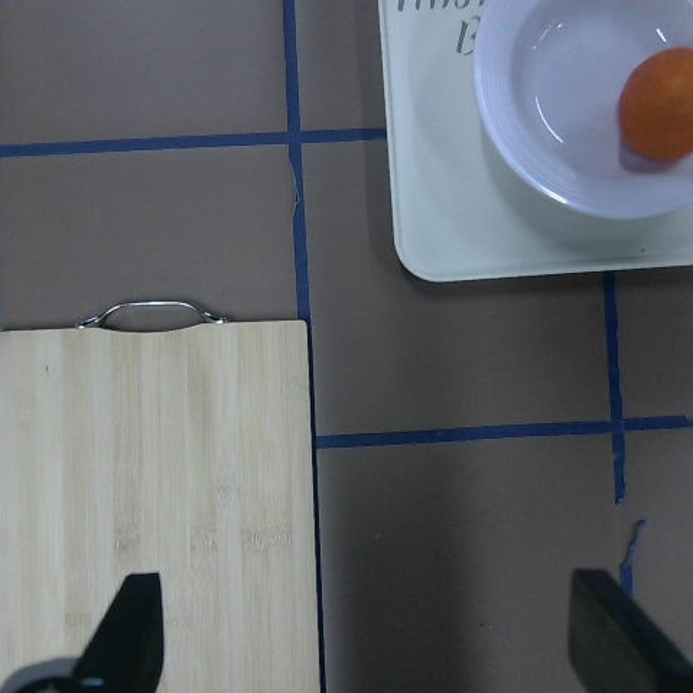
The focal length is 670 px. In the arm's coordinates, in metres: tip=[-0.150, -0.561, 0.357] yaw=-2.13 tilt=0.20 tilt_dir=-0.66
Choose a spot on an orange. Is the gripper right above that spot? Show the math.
Orange: pixel (674, 94)
Spot straight below the gripper: (320, 464)
Error right in the image ≈ 0.246 m
Error up in the image ≈ 0.250 m
Image right, in the arm's axes = (cos(yaw), sin(yaw)) = (cos(-2.13), sin(-2.13)) = (-0.531, -0.848)
Image up, in the arm's axes = (-sin(yaw), cos(yaw)) = (0.848, -0.531)
Move = error right · image right + error up · image up = 0.246 · (-0.531, -0.848) + 0.250 · (0.848, -0.531) = (0.081, -0.341) m
Target = tip + move = (-0.150, -0.561) + (0.081, -0.341) = (-0.069, -0.902) m
Distance to move = √(0.081² + (-0.341)²) = 0.350 m
Lined up (within 0.02 m)? 0.350 ≥ 0.02, so no
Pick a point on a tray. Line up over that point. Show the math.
Tray: pixel (469, 223)
Spot straight below the gripper: (320, 464)
Error right in the image ≈ 0.120 m
Error up in the image ≈ 0.185 m
Image right, in the arm's axes = (cos(yaw), sin(yaw)) = (cos(-2.13), sin(-2.13)) = (-0.531, -0.848)
Image up, in the arm's axes = (-sin(yaw), cos(yaw)) = (0.848, -0.531)
Move = error right · image right + error up · image up = 0.120 · (-0.531, -0.848) + 0.185 · (0.848, -0.531) = (0.093, -0.200) m
Target = tip + move = (-0.150, -0.561) + (0.093, -0.200) = (-0.057, -0.761) m
Distance to move = √(0.093² + (-0.200)²) = 0.221 m
Lined up before the move (within 0.02 m)? 0.221 ≥ 0.02, so no
